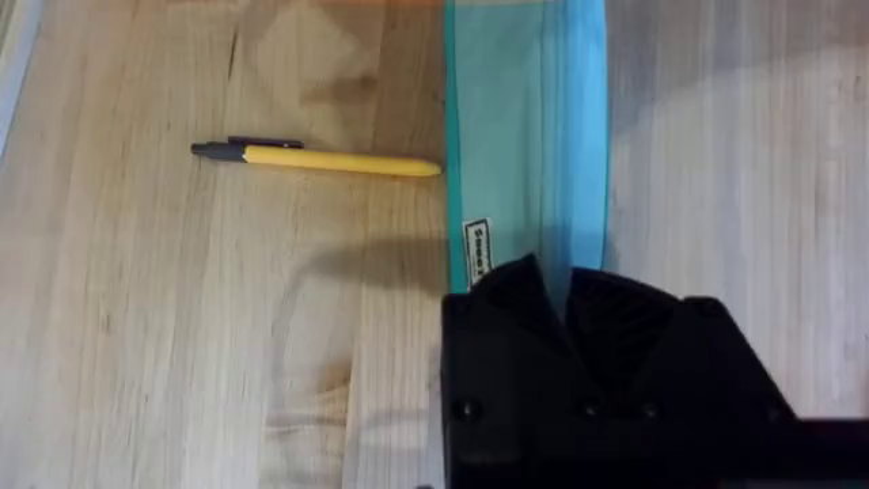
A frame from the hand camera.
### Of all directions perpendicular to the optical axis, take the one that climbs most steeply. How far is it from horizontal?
7 degrees

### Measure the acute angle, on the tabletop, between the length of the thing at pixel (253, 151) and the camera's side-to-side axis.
5 degrees

